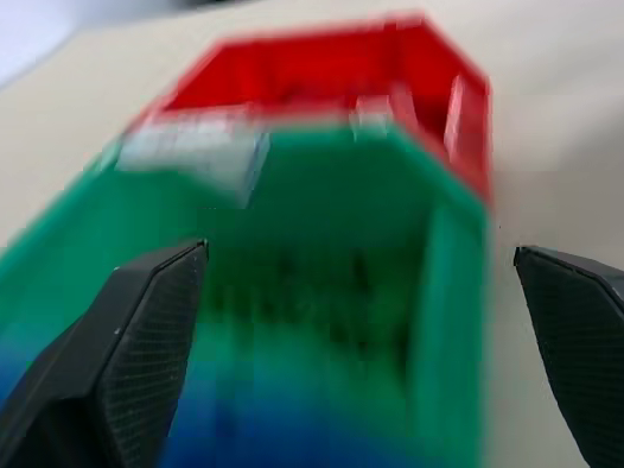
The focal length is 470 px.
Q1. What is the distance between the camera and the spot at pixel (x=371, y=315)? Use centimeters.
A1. 19.8 centimetres.

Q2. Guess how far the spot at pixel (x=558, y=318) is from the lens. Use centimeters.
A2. 8.3 centimetres.

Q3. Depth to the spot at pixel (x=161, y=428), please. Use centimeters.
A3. 7.4 centimetres.

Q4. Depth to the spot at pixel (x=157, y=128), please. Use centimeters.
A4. 22.4 centimetres.

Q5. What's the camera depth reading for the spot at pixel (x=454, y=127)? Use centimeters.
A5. 22.0 centimetres.

